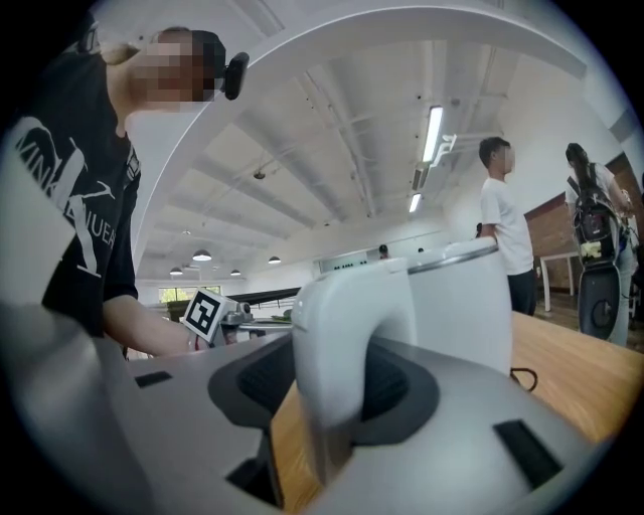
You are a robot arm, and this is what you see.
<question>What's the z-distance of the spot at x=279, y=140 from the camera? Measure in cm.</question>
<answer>roughly 249.9 cm</answer>
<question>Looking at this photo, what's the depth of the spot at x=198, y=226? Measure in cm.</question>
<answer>roughly 477.1 cm</answer>
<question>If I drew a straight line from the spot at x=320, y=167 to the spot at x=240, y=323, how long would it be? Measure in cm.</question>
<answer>roughly 403.5 cm</answer>
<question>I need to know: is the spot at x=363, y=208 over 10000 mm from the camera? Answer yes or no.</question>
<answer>no</answer>
